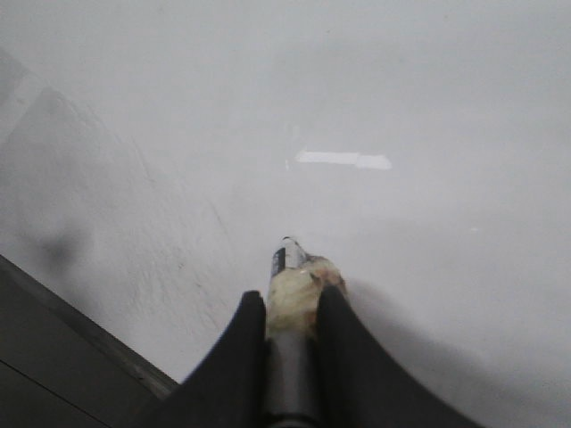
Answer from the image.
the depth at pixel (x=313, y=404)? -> 0.085 metres
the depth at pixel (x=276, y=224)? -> 0.217 metres
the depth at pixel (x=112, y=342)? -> 0.359 metres
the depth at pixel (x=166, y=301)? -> 0.297 metres
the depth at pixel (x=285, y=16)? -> 0.198 metres
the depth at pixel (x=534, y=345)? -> 0.144 metres
